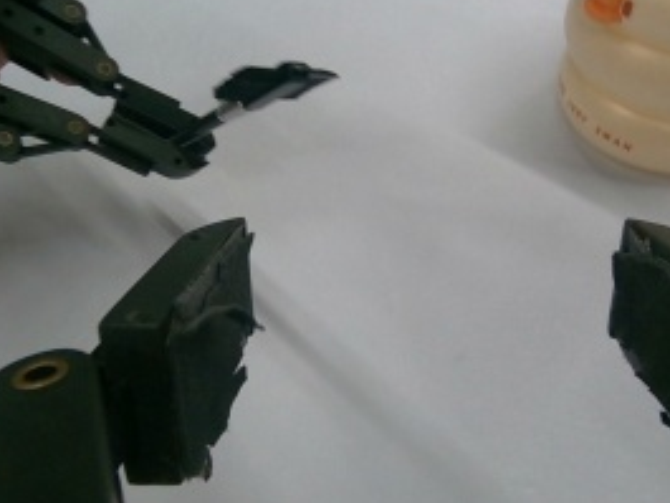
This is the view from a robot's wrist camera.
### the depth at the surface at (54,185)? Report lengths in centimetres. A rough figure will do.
33cm

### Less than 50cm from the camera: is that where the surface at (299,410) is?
yes

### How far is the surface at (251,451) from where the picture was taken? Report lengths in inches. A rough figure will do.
9in

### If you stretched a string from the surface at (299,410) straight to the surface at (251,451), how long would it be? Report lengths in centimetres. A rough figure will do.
2cm

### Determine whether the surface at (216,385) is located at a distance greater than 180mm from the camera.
no

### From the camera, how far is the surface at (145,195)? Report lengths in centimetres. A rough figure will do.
30cm

